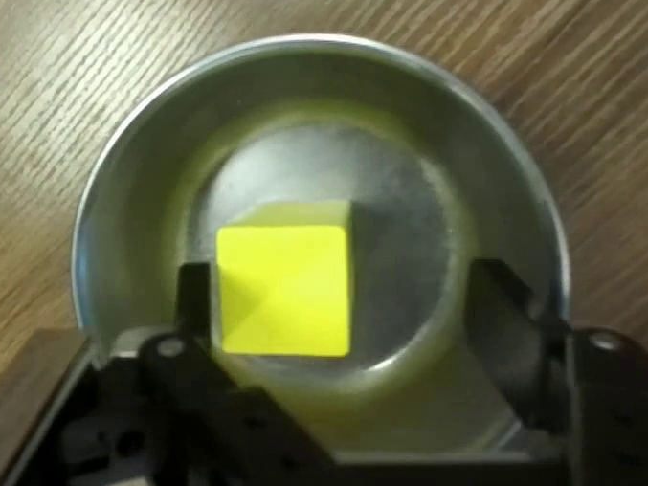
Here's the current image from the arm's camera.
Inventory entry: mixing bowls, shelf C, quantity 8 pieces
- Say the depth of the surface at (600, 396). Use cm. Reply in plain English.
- 10.8cm from the camera.
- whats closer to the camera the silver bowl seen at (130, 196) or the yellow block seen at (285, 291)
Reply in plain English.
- The yellow block is closer.
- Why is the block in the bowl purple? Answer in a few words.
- It's yellow, not purple.
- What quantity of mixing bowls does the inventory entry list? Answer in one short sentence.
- The entry lists 8 pieces.
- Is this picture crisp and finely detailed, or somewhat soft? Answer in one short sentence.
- The picture is somewhat soft and lacks fine detail.
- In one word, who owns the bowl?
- Unknown
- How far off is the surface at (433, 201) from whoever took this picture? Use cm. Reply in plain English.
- Depth: 21.7cm.
